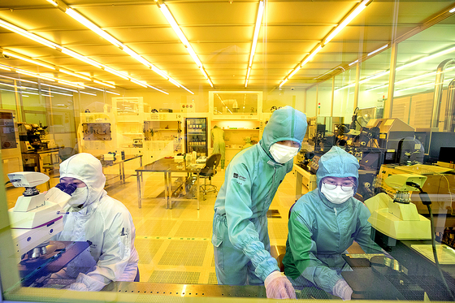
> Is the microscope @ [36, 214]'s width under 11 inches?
Yes.
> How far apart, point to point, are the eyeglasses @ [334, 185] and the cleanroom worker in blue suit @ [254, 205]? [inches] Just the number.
15.1
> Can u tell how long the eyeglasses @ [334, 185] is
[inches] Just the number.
5.6
